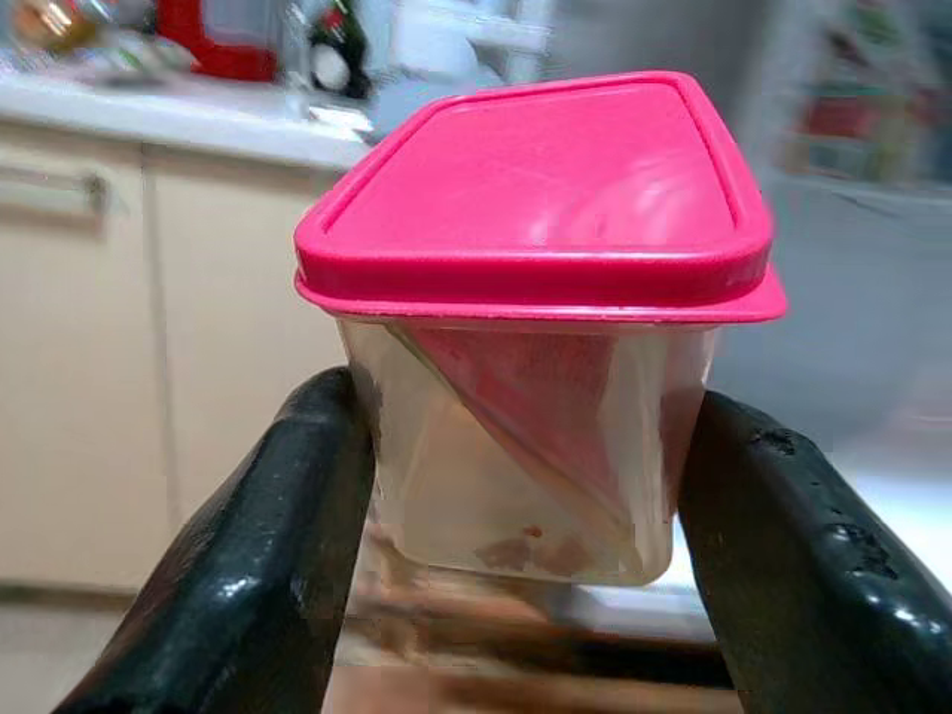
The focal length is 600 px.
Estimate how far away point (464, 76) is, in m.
0.81
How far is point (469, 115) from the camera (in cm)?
13.9
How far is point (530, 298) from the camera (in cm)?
7.2
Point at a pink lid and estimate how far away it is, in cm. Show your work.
Position in the image: (586, 200)
Edges: (325, 197), (760, 197)
Apparent size = 760 - 325 = 435 px
Physical size: about 6.5 cm
Distance from the camera = focal length * physical size / apparent size = 600 * 6.5 / 435 = 9.0 cm
